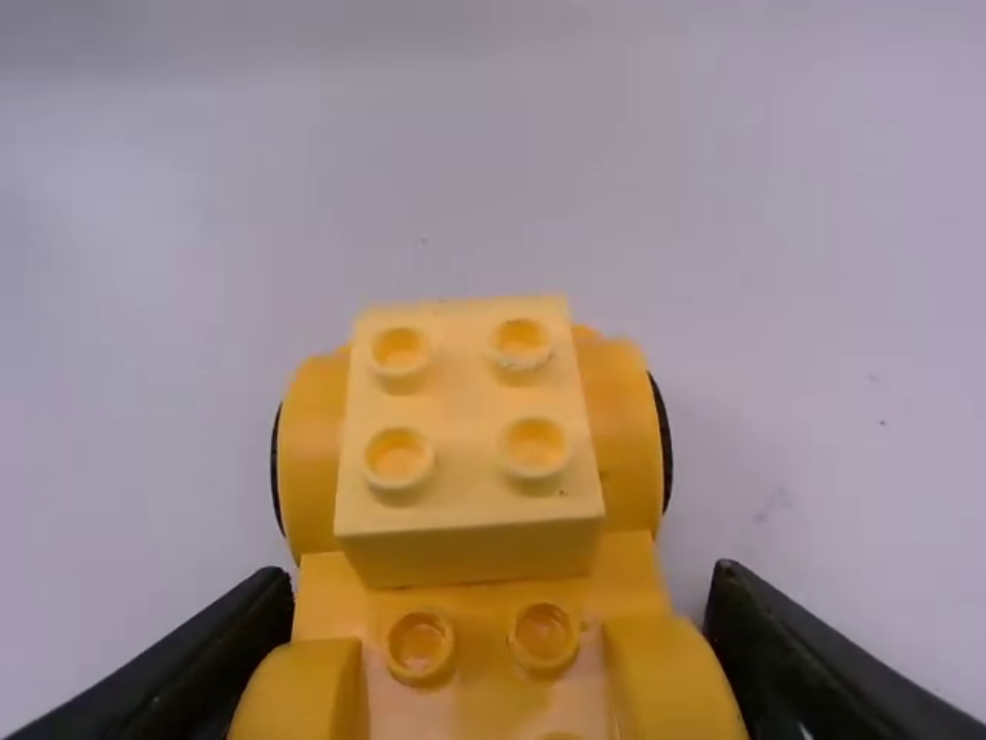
[INFO] TCP delta to the pale yellow block located at (470, 518) (centimeters): 0.3 to the left, 2.7 up, 1.4 back
